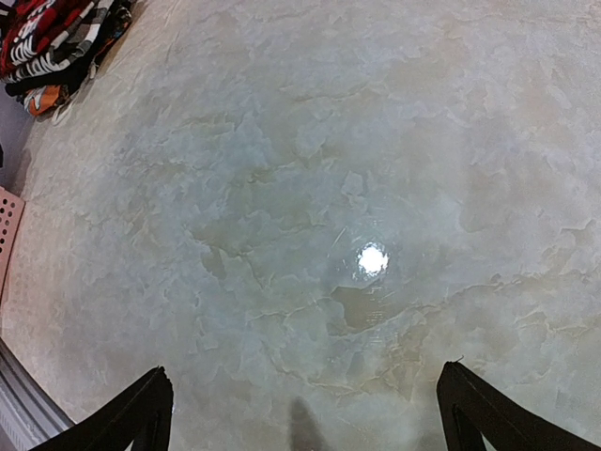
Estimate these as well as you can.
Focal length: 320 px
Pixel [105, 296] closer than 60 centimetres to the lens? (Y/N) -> Y
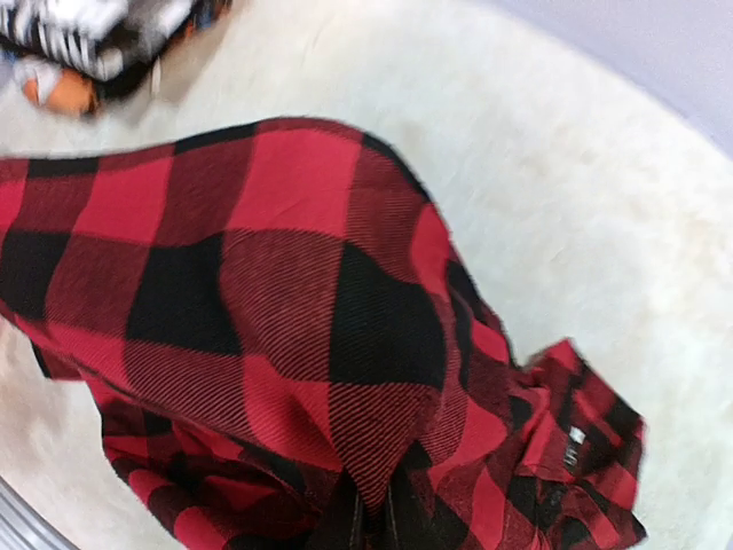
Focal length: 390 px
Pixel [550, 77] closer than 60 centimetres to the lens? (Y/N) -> Y
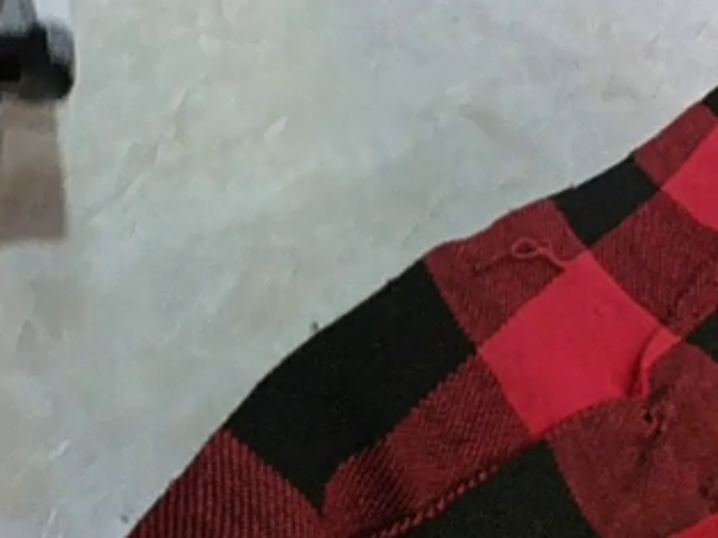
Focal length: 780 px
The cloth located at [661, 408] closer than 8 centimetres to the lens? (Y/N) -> N
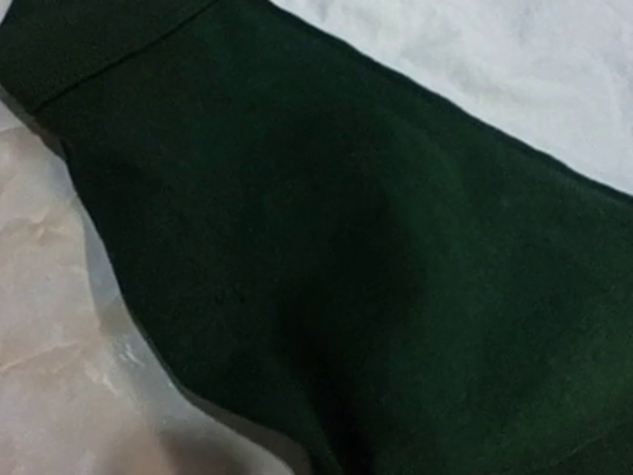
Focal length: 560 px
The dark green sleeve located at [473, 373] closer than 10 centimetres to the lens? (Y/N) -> N
